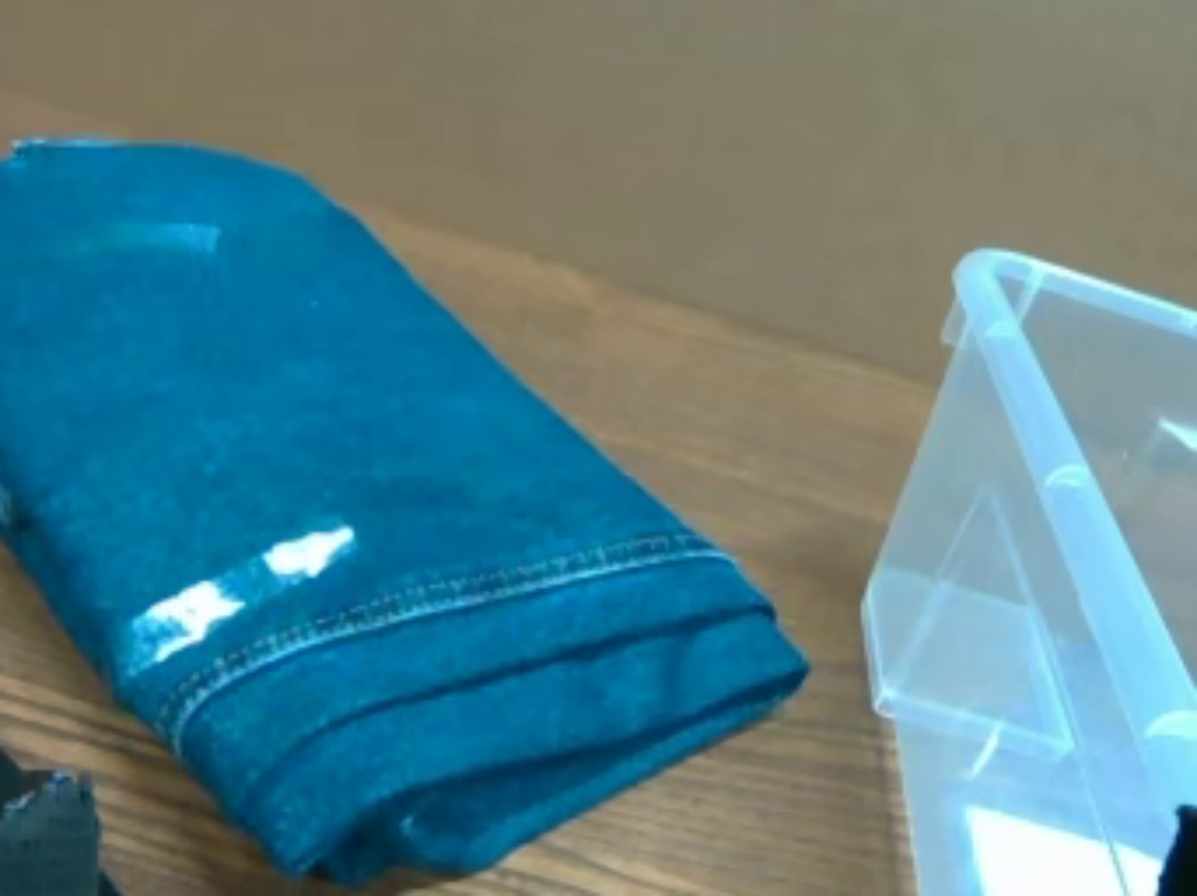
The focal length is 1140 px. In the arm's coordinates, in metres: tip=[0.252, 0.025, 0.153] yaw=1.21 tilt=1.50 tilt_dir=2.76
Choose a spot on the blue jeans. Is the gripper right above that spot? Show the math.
Blue jeans: at (421, 631)
Spot straight below the gripper: below the image
Gap right in the image ≈ -0.020 m
Gap up in the image ≈ 0.158 m
Image right, in the arm's axes = (cos(yaw), sin(yaw)) = (cos(1.21), sin(1.21)) = (0.353, 0.936)
Image up, in the arm's axes = (-sin(yaw), cos(yaw)) = (-0.936, 0.353)
Move = gap right · image right + gap up · image up = -0.020 · (0.353, 0.936) + 0.158 · (-0.936, 0.353) = (-0.155, 0.037) m
New position = tip + move = (0.252, 0.025) + (-0.155, 0.037) = (0.097, 0.062) m
Distance to move = √((-0.155)² + 0.037²) = 0.159 m
Lined up (within 0.02 m)? 0.159 ≥ 0.02, so no
